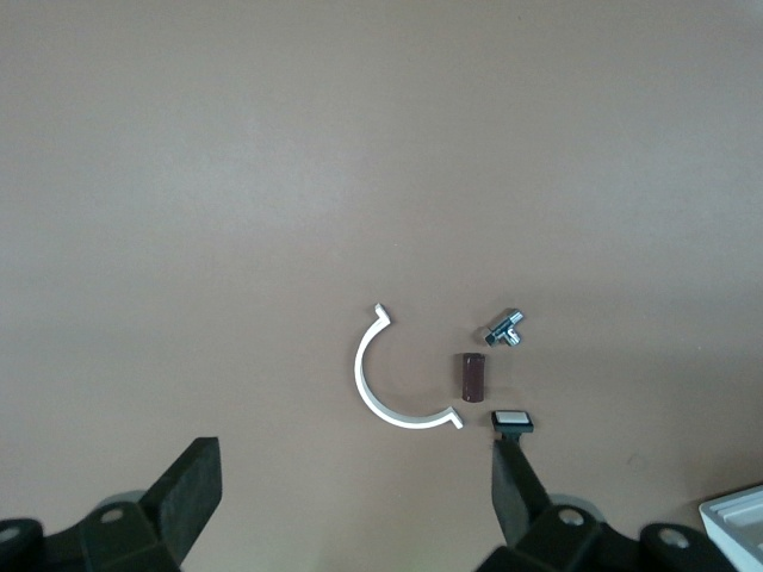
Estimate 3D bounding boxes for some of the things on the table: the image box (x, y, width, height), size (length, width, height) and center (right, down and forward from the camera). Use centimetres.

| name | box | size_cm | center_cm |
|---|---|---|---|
| dark brown cylinder | [463, 353, 22, 50] | [6.2, 2.6, 2.7] | [12.2, 12.0, 61.9] |
| white curved plastic piece | [354, 304, 110, 125] | [20.0, 9.3, 1.9] | [1.8, 13.1, 63.0] |

